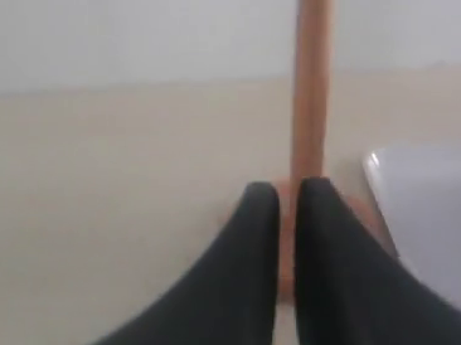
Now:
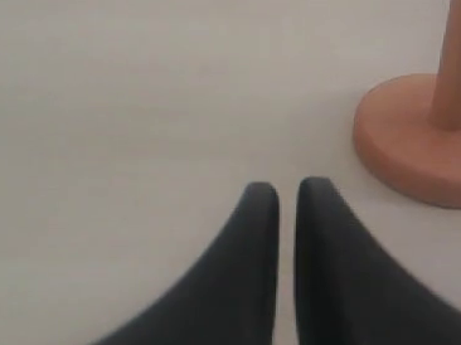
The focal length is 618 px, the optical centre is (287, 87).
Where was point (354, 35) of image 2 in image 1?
[224, 146]
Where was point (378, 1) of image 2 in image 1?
[242, 108]
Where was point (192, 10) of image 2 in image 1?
[79, 136]
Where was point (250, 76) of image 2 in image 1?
[138, 198]
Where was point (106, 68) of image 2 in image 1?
[7, 208]
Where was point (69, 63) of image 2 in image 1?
out of view
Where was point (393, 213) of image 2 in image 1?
hidden
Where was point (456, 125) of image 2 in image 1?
hidden
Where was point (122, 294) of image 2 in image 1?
out of view
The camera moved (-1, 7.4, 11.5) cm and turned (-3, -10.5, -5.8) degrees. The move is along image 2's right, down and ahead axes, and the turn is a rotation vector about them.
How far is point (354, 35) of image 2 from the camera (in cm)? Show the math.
Same point in image 1: (224, 146)
Lens distortion: small
Without the rotation = (224, 146) rotated by (3, 10.5, 5.8) degrees = (333, 112)
Parallax in y = 112 - 35 = 77 px
Pixels from centre = 112 - 87 = 25 px
Depth = (focal length × move down - pixels from centre × move ahead) / parallax = (618 × 7.4 - 25 × 11.5) / 77 = (4573.2 - 287.5) / 77 = 4285.7 / 77 = 55.7 cm
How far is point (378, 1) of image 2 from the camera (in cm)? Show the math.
Same point in image 1: (242, 108)
Lens distortion: small
Without the rotation = (242, 108) rotated by (3, 10.5, 5.8) degrees = (355, 77)
Parallax in y = 77 - 1 = 76 px
Pixels from centre = 77 - 87 = -10 px
Depth = (focal length × move down - pixels from centre × move ahead) / parallax = (618 × 7.4 - (-10) × 11.5) / 76 = (4573.2 - (-115)) / 76 = 4688.2 / 76 = 61.7 cm
